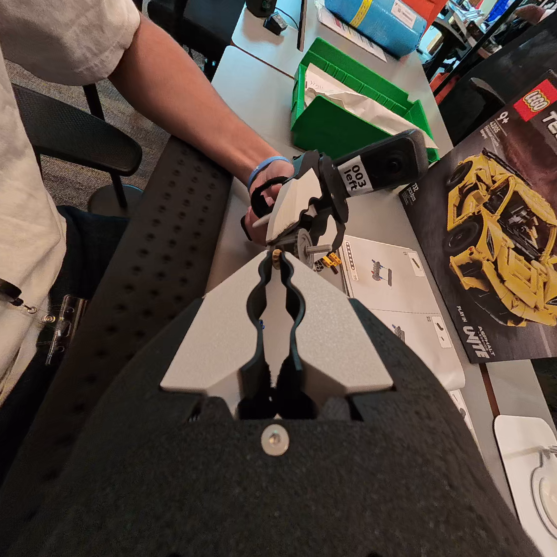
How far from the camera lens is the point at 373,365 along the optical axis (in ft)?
0.23

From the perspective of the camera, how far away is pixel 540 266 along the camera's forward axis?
34.0 centimetres

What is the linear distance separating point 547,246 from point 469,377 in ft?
0.77

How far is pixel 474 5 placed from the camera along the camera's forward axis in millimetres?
3433

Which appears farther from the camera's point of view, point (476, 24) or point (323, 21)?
point (476, 24)

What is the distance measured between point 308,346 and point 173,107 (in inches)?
14.37

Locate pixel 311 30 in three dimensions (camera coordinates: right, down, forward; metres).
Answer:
(0.103, -0.773, 0.733)

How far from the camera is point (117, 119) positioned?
116.0 centimetres

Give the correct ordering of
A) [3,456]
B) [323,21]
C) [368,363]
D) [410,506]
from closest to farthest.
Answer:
[410,506], [368,363], [3,456], [323,21]

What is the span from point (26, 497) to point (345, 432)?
0.25 meters

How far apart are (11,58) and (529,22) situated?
4.25 m

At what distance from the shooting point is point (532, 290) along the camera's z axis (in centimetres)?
34.8

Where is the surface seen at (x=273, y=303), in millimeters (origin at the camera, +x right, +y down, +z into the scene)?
(-7, 34, 317)

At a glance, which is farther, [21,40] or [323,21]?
[323,21]

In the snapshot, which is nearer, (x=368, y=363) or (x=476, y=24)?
(x=368, y=363)

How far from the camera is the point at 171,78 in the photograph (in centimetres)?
29.5

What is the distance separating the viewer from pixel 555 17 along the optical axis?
0.99 m

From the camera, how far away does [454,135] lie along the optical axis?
1108mm

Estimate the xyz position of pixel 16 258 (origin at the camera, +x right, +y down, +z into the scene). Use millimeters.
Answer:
(-239, -18, 214)

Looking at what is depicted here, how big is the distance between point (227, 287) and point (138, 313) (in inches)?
6.99

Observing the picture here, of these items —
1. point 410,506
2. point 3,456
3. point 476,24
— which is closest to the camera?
point 410,506

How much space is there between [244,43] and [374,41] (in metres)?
0.69

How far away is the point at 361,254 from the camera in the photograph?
42.1 centimetres
